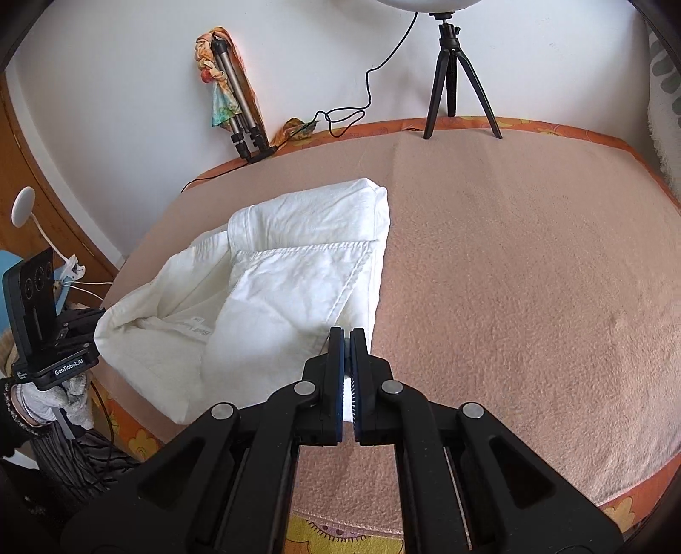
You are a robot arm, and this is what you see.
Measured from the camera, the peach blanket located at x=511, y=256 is 19.2 centimetres away.
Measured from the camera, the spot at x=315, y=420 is 6.8 centimetres away.
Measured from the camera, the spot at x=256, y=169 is 47.0 centimetres away.
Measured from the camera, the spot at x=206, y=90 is 44.4 centimetres away.
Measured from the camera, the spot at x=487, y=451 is 4.8 centimetres away.
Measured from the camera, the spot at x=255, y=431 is 6.3 centimetres away.
